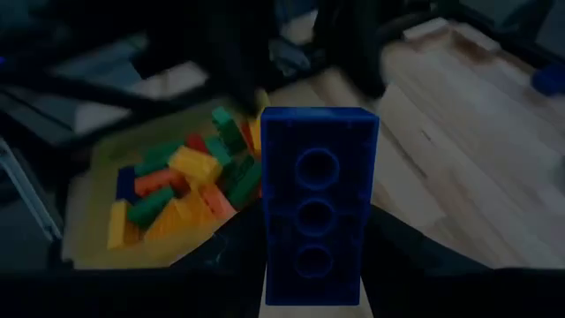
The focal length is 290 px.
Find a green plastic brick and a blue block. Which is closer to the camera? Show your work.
Green plastic brick: at (146, 210), depth ≈ 35.6 cm
Blue block: at (319, 140), depth ≈ 7.7 cm
Compare the depths: 7.7 < 35.6
Answer: blue block
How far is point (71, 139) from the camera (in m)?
0.49
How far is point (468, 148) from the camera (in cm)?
36.2
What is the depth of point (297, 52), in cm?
49.5
